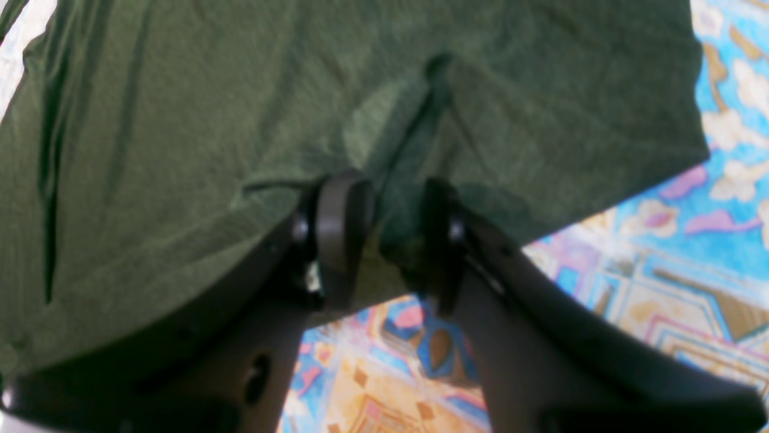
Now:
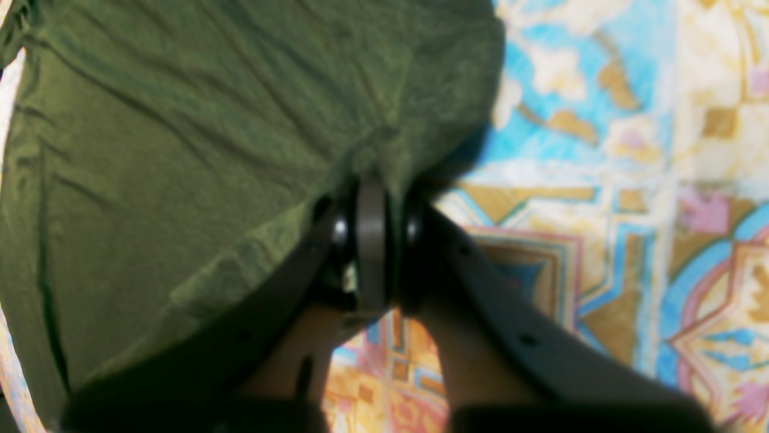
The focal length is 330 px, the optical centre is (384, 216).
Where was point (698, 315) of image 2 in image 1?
out of view
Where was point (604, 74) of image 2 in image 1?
out of view
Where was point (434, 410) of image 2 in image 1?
out of view
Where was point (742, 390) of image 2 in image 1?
out of view
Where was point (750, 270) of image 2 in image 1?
out of view
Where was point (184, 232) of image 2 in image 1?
hidden
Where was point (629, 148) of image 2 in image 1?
out of view
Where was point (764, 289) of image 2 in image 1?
out of view
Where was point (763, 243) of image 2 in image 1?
out of view
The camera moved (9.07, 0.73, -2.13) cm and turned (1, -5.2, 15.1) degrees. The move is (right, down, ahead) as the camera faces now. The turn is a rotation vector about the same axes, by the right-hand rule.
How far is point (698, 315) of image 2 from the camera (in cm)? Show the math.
Match in image 1: out of view, so can't triangulate
Depth by eye ~ 9.1 cm
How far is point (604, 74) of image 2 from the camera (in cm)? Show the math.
Match in image 1: out of view, so can't triangulate
Depth by eye ~ 9.6 cm
